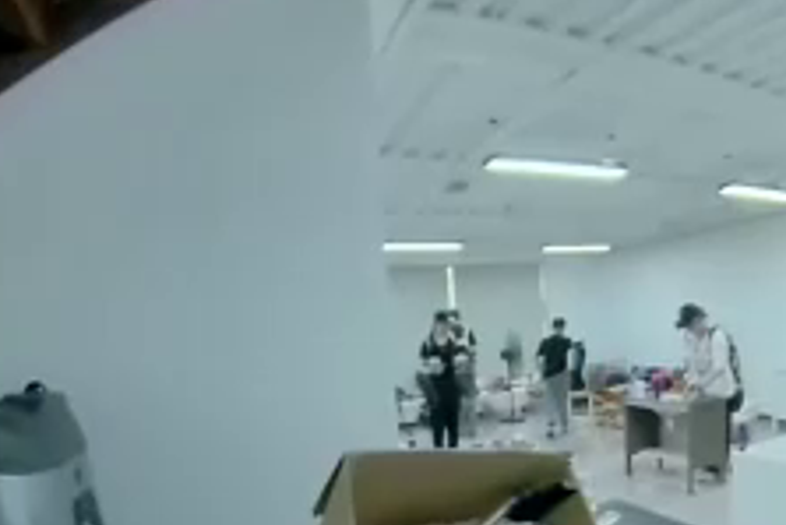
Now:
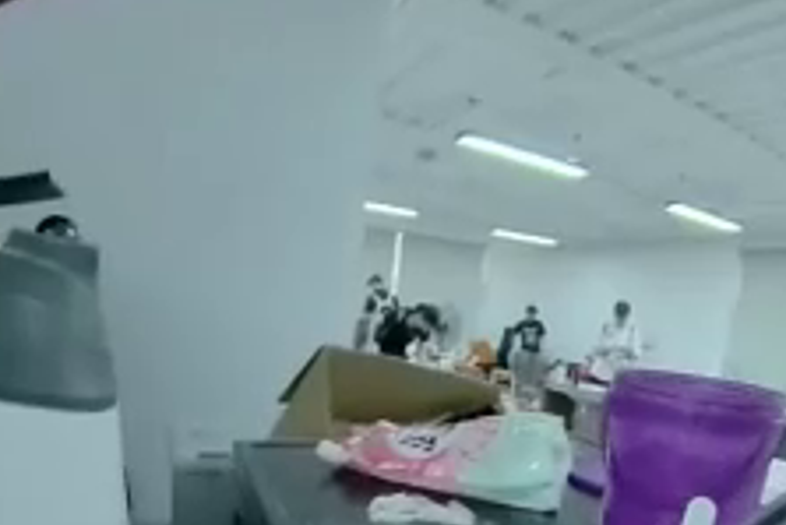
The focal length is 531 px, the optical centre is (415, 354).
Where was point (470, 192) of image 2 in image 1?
[512, 213]
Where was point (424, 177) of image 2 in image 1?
[461, 209]
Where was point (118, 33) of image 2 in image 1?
[76, 136]
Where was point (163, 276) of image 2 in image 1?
[172, 389]
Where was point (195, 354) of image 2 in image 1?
[222, 466]
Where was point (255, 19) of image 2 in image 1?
[222, 87]
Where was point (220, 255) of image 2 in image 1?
[230, 354]
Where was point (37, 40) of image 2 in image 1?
out of view
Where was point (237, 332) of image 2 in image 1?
[265, 435]
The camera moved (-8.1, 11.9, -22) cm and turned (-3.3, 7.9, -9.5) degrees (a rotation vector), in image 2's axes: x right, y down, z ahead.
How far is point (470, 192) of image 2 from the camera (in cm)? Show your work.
Same point in image 1: (512, 213)
Lens distortion: small
With the camera's turn undone = (512, 213) rotated by (3.3, -7.9, 9.5) degrees = (463, 195)
Shift in x = 463 − 470 = -7 px, too small to triangulate
Estimated depth ≈ 526.7 cm
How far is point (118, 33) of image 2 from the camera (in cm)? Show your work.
Same point in image 1: (76, 136)
Lens distortion: too large to triangulate
Estimated depth ≈ 121.4 cm
